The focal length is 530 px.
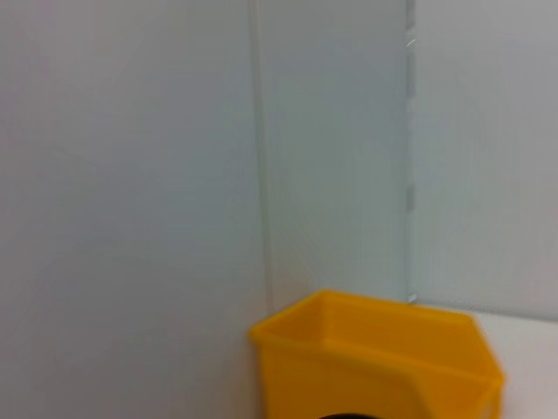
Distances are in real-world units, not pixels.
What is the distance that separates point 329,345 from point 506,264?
1.196ft

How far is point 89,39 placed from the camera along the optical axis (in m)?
0.380

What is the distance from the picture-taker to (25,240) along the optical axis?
354 millimetres

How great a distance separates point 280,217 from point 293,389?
180 mm

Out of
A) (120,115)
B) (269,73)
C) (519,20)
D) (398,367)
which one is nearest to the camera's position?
(120,115)

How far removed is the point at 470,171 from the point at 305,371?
47.0cm

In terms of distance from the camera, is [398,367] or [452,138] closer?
[398,367]

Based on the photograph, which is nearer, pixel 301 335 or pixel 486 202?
pixel 301 335

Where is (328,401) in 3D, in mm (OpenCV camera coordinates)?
(54, 186, 523)

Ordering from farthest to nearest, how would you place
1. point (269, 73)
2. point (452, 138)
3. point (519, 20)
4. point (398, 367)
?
point (452, 138) → point (519, 20) → point (269, 73) → point (398, 367)

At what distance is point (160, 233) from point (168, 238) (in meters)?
0.010

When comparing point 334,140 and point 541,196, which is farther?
point 541,196

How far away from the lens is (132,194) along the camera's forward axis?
0.418 metres

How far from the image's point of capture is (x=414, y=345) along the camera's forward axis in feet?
1.931

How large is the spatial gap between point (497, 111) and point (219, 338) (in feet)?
1.807

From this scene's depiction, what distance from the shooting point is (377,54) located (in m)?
0.732

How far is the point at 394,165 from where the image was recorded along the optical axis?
804mm

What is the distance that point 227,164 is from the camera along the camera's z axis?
0.505 meters

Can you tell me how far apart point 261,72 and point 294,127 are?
0.256 feet

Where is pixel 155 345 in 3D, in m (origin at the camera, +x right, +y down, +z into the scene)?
(-0.098, 0.112, 0.448)

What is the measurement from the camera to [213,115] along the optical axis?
0.484 metres

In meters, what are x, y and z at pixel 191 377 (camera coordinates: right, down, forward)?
(-0.074, 0.151, 0.484)

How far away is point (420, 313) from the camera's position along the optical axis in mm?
578
